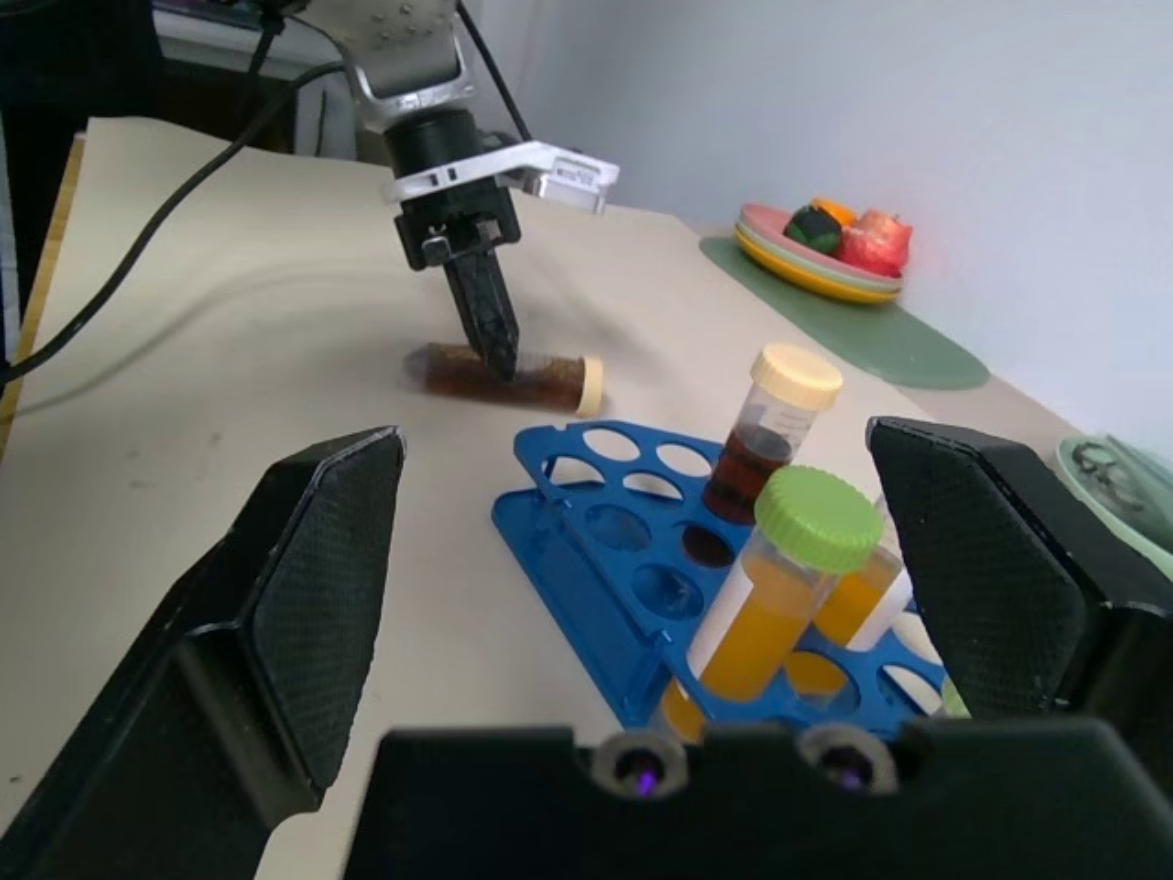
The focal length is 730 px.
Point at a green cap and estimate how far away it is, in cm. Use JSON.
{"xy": [812, 514], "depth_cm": 19.7}
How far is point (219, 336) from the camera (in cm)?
38.6
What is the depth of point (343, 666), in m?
0.078
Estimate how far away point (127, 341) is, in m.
0.361
